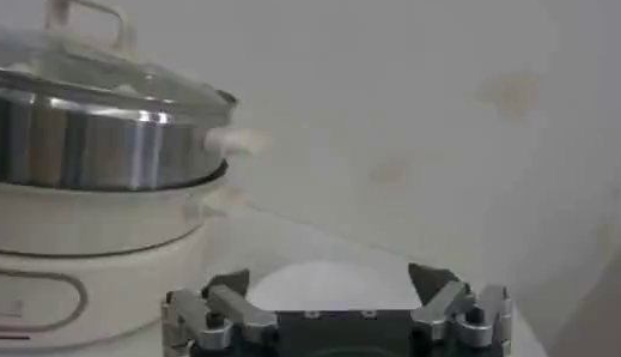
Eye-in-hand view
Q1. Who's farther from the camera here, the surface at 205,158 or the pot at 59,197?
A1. Farther: the surface at 205,158

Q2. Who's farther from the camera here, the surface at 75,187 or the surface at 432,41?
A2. Farther: the surface at 432,41

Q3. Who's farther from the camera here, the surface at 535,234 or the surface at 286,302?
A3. Farther: the surface at 535,234

